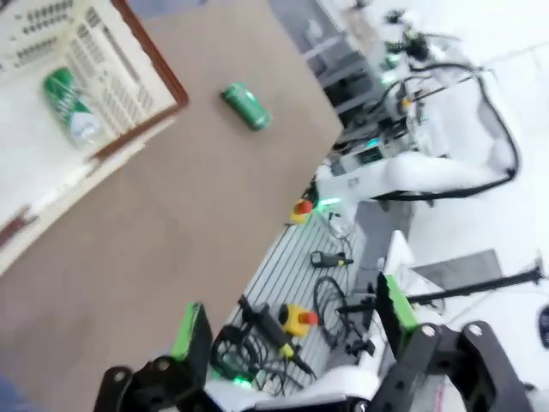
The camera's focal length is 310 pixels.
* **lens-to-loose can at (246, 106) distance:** 69 cm.
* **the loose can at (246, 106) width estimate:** 6 cm.
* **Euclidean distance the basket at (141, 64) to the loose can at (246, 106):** 38 cm.
